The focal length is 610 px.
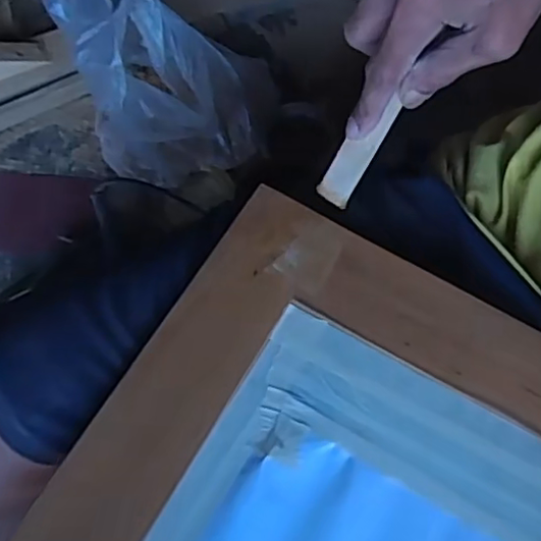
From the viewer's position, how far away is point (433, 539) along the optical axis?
332 mm

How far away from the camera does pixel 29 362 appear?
0.36m

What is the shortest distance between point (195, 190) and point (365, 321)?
17.39 inches

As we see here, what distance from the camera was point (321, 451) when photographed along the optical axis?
347 mm

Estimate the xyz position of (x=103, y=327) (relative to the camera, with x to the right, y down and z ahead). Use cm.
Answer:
(-9.1, 3.0, 37.6)

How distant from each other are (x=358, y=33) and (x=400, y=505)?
0.26m

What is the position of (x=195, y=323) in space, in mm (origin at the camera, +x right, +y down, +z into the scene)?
(-40, 29, 371)

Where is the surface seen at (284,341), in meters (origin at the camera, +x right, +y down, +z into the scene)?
(0.011, 0.040, 0.368)

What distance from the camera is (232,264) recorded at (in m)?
0.38

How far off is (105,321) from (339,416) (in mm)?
145

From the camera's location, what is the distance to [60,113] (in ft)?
2.68

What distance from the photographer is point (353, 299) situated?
36.7cm

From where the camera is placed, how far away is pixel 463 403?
350 mm

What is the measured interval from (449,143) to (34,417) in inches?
13.26

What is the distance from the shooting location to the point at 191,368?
14.38 inches

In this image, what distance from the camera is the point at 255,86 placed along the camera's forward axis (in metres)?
0.73

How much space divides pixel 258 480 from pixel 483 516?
12.4 cm

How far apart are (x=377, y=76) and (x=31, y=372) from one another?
0.806 feet
